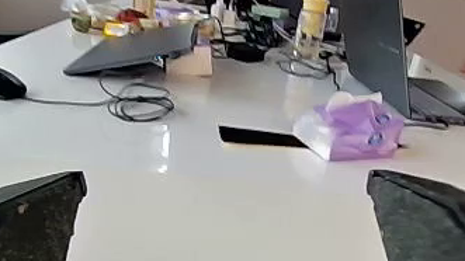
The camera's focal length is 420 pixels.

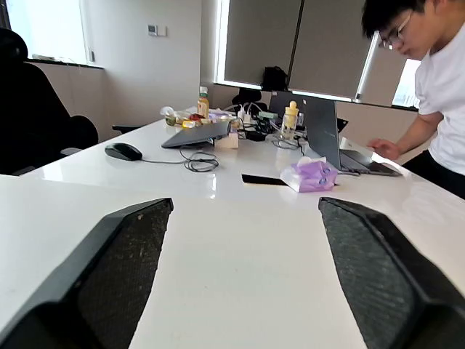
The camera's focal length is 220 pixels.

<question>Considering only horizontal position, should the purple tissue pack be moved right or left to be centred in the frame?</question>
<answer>left</answer>
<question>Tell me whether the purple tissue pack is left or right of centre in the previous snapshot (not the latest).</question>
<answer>right</answer>
